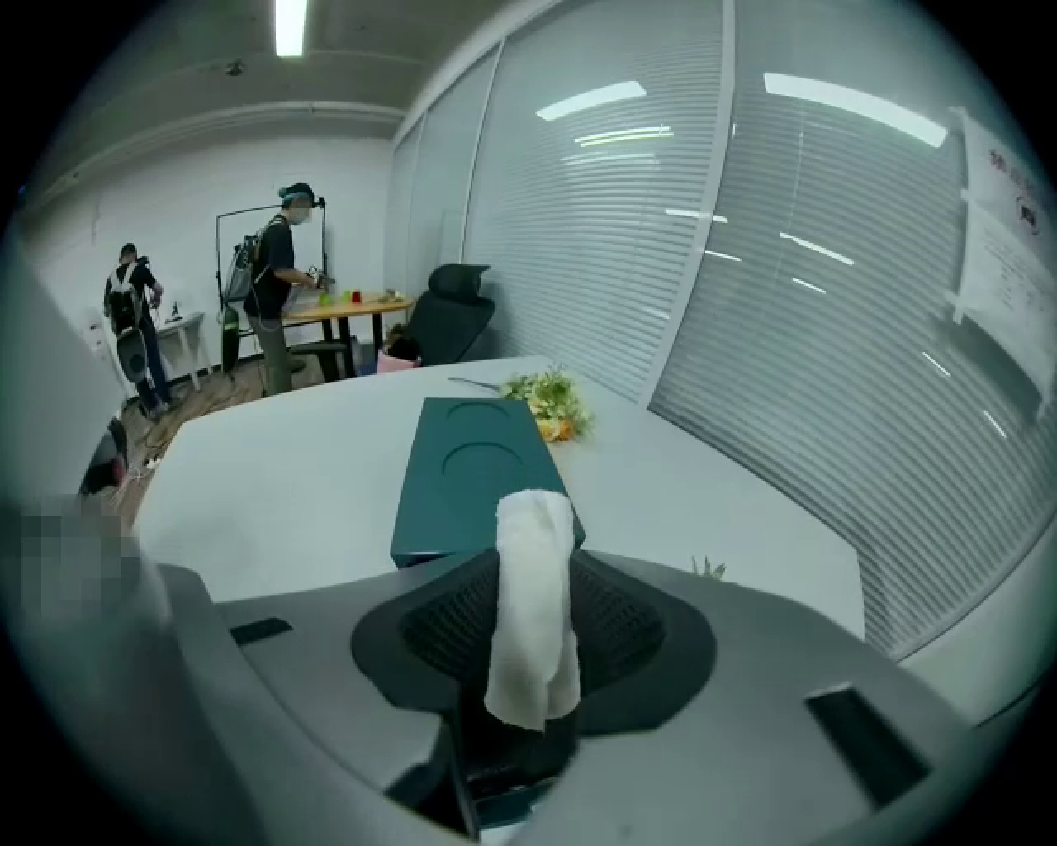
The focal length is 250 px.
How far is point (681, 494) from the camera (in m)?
0.356
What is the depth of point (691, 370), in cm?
52.9
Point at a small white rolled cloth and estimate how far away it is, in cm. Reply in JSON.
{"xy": [532, 603], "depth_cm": 9.5}
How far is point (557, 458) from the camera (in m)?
0.389
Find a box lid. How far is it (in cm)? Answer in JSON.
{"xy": [471, 471], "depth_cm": 23.8}
